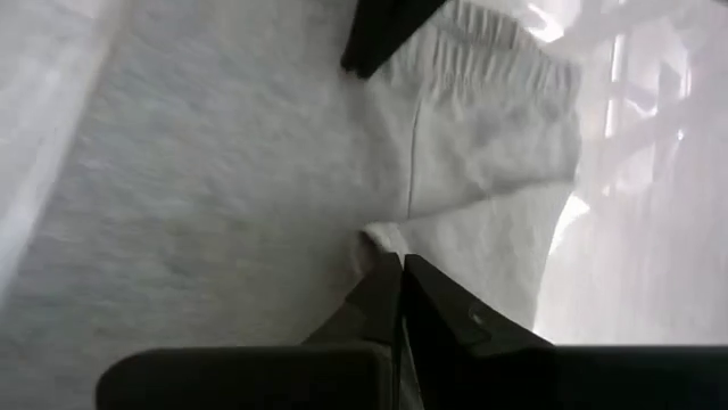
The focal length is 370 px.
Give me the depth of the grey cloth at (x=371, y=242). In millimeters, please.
145 mm

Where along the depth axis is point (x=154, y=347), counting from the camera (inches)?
4.5 in

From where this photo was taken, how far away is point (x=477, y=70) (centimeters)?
16.8 cm

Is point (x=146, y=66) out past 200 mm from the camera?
no

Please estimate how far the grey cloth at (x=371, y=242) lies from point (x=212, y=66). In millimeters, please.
85 mm

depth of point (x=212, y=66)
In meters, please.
0.126 m

